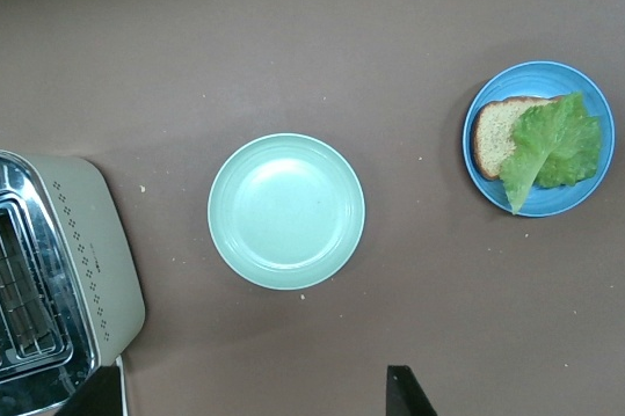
**To push the toaster out of the shot without it ever being centred, should the camera turn right or left?**
right

**Want the toaster closer to the image centre? Push it from which side, right or left?**
left

